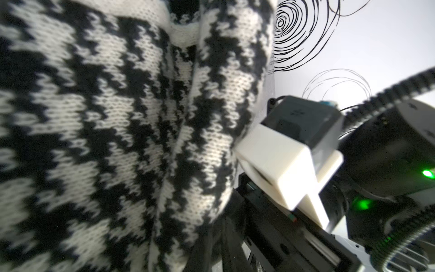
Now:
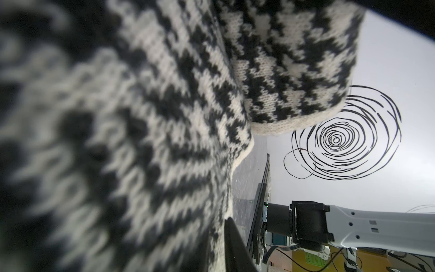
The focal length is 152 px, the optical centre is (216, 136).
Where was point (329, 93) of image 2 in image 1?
moved
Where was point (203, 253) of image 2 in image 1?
on the gripper
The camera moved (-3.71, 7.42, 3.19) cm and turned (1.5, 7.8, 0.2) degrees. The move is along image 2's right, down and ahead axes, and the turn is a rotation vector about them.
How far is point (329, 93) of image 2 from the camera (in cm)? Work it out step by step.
Match in image 1: it moved, so can't triangulate
Estimated depth ≈ 9.1 cm
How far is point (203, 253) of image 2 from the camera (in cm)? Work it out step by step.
Match in image 1: it moves with the camera, so can't triangulate
Estimated depth ≈ 6.5 cm
